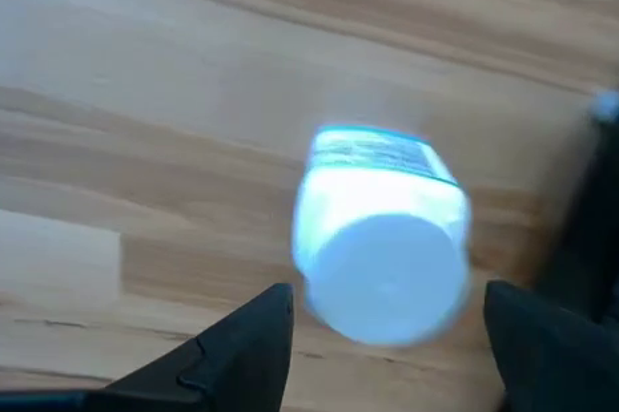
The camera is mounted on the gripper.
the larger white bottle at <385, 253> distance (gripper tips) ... 1.5cm
